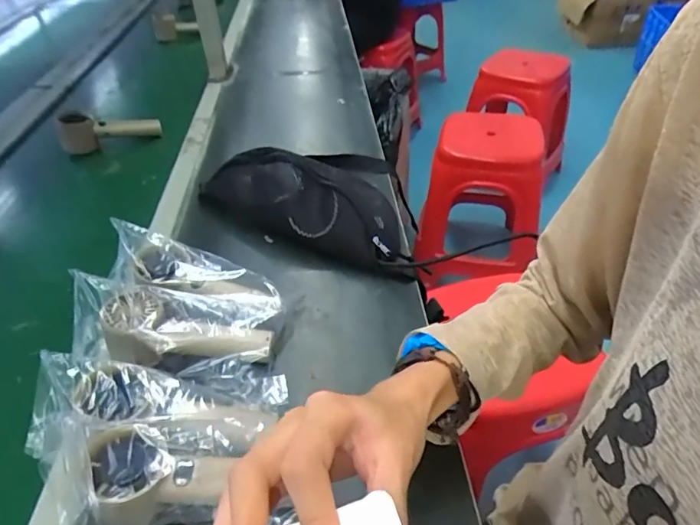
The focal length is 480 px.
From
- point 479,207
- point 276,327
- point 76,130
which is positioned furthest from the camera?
point 479,207

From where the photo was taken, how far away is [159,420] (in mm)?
357

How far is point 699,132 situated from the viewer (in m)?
0.23

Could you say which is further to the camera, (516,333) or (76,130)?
(76,130)

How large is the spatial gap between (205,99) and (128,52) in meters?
0.24

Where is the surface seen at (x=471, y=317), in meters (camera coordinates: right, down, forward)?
(0.097, 0.044, 0.381)

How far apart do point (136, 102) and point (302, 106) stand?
17.86 inches

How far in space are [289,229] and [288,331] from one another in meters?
0.15

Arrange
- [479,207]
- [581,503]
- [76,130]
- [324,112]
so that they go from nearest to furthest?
1. [581,503]
2. [76,130]
3. [324,112]
4. [479,207]

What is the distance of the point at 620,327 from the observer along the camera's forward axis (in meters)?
0.31

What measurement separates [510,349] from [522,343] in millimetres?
12

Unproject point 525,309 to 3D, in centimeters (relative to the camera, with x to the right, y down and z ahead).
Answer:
(14.4, 3.9, 39.2)

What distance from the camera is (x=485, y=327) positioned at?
0.37 meters

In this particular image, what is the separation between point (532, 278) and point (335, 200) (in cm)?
26.3

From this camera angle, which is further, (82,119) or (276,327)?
(82,119)

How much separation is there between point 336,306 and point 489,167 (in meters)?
0.97

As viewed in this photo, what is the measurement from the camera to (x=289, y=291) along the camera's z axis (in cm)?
52.7

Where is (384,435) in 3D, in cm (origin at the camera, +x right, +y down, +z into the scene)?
(1.7, 8.6, 23.9)

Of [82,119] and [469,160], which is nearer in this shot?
[82,119]

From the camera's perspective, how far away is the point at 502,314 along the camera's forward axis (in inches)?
15.13

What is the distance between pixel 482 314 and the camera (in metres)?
0.39

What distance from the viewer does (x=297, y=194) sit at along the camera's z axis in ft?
1.98

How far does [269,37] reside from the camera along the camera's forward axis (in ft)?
4.68
